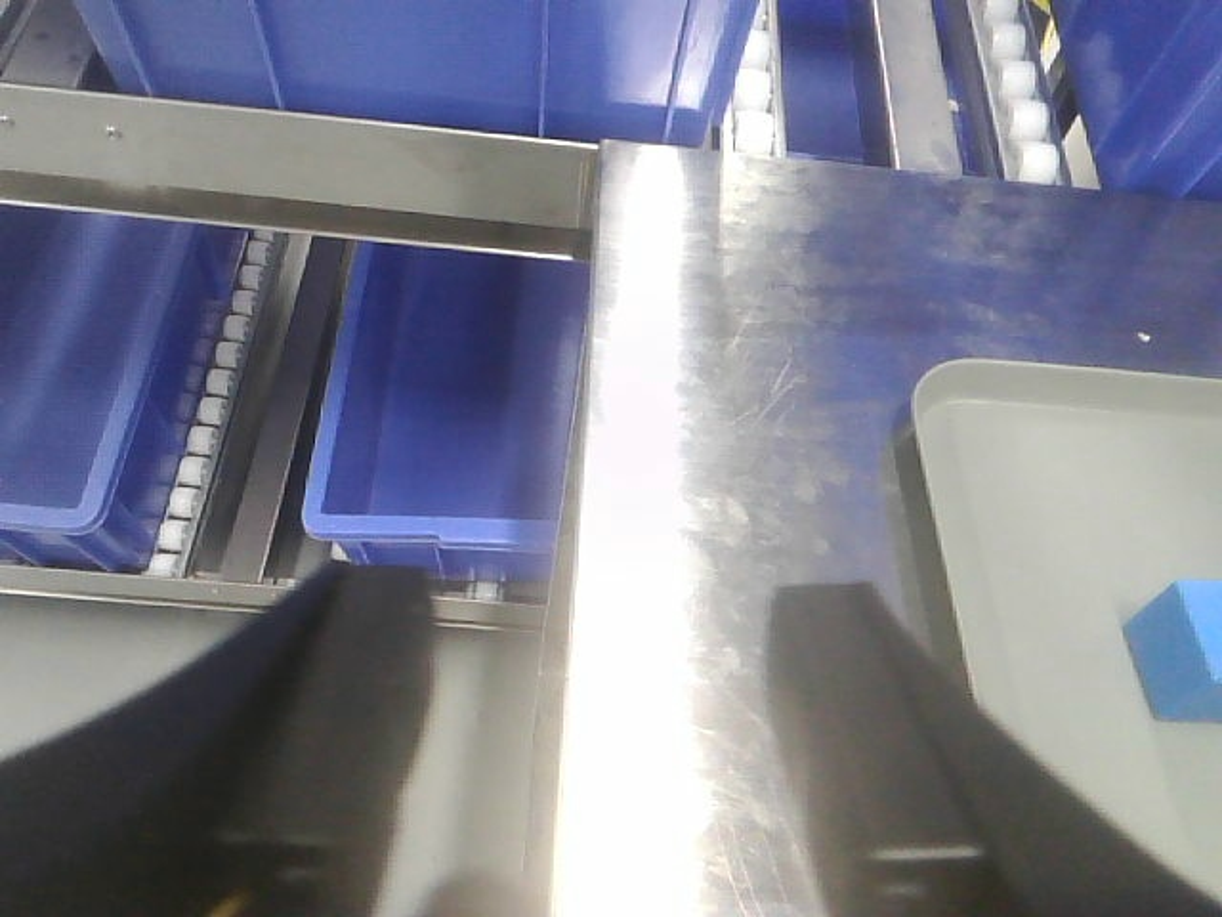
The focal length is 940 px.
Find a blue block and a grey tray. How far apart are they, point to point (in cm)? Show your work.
Blue block: at (1173, 635), depth ≈ 30.5 cm
Grey tray: at (1075, 478), depth ≈ 37.1 cm
Difference in the image plane ≈ 4.6 cm
Depth difference = 37.1 - 30.5 = 6.6 cm
Distance = √(difference in the image plane² + depth difference²) = √(4.6² + 6.6²) = 8.0 cm
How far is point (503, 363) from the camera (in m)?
1.047
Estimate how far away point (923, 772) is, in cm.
8.0
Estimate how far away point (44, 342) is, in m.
1.002
